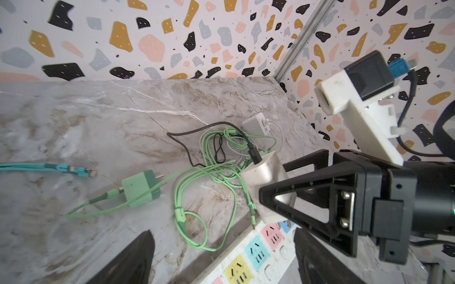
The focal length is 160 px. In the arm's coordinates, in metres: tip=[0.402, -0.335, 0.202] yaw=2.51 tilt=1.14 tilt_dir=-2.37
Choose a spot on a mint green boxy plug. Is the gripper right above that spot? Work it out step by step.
Mint green boxy plug: pixel (142, 188)
Spot straight below the gripper: (180, 259)
Offset right in the image ≈ -0.075 m
Offset up in the image ≈ 0.082 m
Image right, in the arm's axes = (cos(yaw), sin(yaw)) = (cos(2.51), sin(2.51)) = (-0.807, 0.590)
Image up, in the arm's axes = (-sin(yaw), cos(yaw)) = (-0.590, -0.807)
Move = offset right × image right + offset up × image up = -0.075 × (-0.807, 0.590) + 0.082 × (-0.590, -0.807) = (0.012, -0.110) m
Goal = tip + move = (0.402, -0.335) + (0.012, -0.110) = (0.414, -0.445) m
Distance to move = √(0.012² + (-0.110)²) = 0.111 m
Lined up (within 0.02 m)? 0.111 ≥ 0.02, so no
